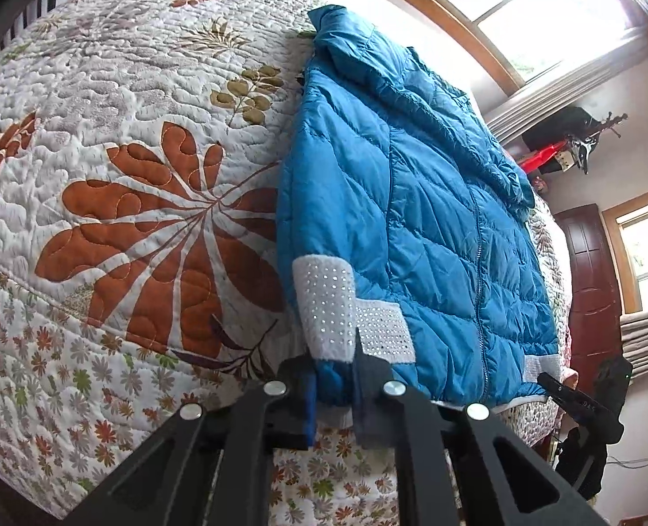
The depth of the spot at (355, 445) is 0.154 m.
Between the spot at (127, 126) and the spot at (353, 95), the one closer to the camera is the spot at (127, 126).
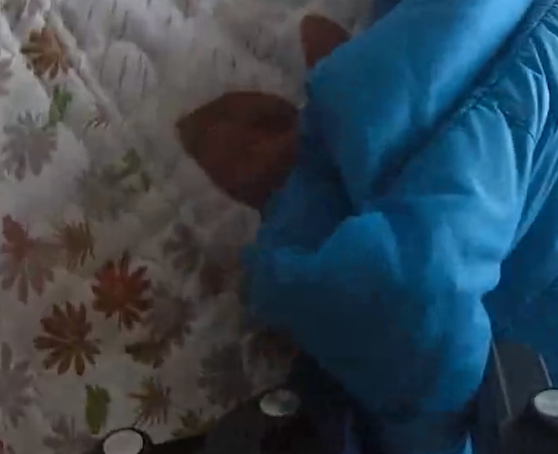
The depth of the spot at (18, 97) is 0.099 m.
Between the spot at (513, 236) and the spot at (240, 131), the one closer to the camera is the spot at (513, 236).
